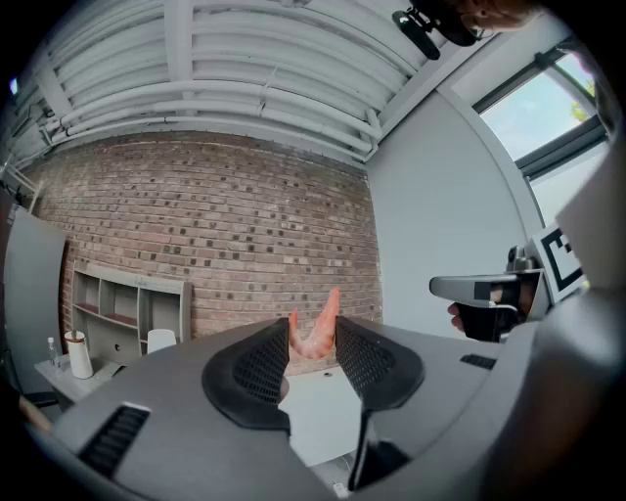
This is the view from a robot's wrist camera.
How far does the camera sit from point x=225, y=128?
approx. 96.2 cm
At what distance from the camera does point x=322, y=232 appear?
approx. 107.6 cm
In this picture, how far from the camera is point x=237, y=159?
approx. 96.4 cm
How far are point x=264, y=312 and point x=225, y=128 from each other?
approx. 149.2 cm
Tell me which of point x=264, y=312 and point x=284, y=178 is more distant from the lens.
point x=284, y=178
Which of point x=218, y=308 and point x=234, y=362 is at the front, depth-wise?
point x=234, y=362
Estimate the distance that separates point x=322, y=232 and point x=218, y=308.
approx. 83.3 cm
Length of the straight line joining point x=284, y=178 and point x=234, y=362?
approx. 118.6 cm
